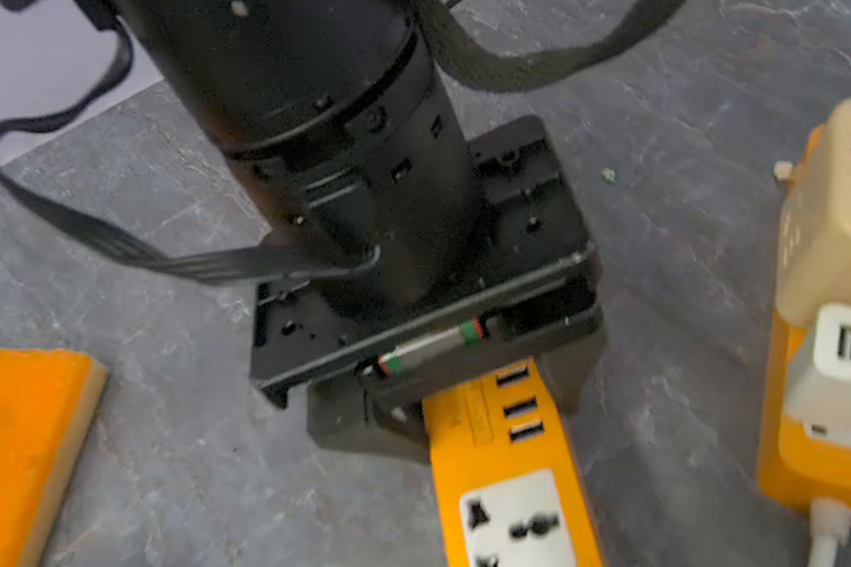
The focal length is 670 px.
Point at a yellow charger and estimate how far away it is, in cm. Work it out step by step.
Pixel: (516, 521)
Edge pixels: (443, 529), (582, 489)
Apparent span = sqrt((582 - 443)^2 + (529 - 489)^2) = 145 px
True span ≈ 4.3 cm
Depth = focal length * true span / apparent span = 670 * 4.3 / 145 = 19.9 cm
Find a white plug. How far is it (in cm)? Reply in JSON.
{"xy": [846, 373], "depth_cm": 21.0}
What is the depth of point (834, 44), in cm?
34.9
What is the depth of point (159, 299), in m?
0.356
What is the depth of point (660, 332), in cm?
29.2
